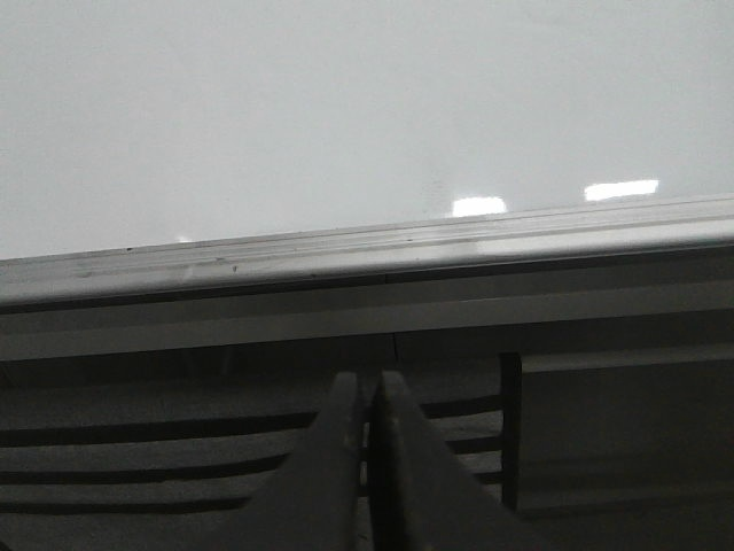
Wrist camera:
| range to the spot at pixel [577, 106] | 23.2 centimetres. |
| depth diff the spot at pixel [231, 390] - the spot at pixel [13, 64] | 7.1 centimetres. |
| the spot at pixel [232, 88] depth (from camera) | 24.9 centimetres. |
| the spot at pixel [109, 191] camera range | 25.6 centimetres. |
